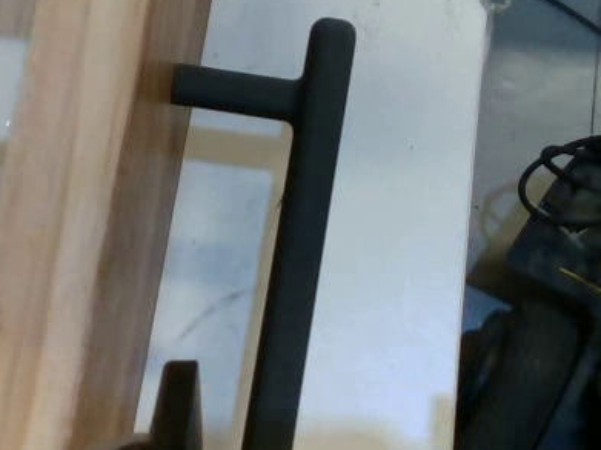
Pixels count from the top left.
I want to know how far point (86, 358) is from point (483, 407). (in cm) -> 55.6
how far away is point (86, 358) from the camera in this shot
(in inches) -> 9.3
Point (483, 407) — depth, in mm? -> 744
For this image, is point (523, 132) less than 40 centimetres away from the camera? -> No.
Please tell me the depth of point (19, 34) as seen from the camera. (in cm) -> 34.3
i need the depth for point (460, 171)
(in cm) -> 35.7
